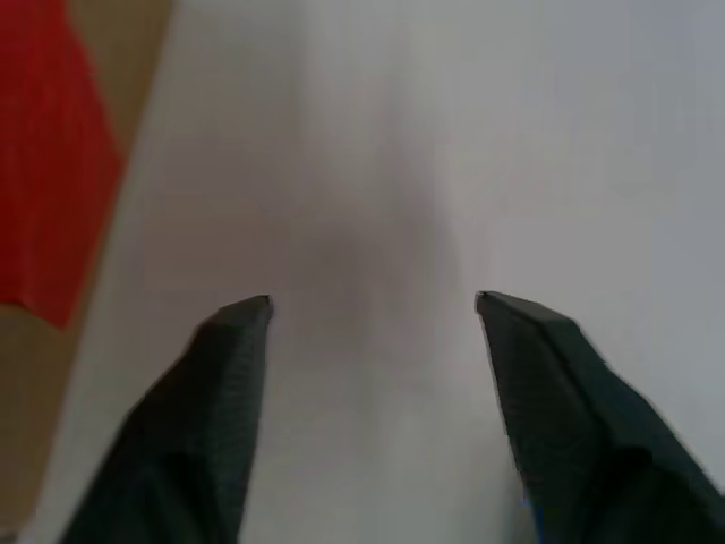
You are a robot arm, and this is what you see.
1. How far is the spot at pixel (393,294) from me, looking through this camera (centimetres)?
around 12.5 centimetres
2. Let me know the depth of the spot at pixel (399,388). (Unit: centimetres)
around 11.5 centimetres
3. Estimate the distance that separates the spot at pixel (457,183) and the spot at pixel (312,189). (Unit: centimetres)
around 4.5 centimetres
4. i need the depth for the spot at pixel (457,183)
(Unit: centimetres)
around 14.0 centimetres
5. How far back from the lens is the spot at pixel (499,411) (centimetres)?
around 11.2 centimetres
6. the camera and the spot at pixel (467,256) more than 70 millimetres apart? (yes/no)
yes
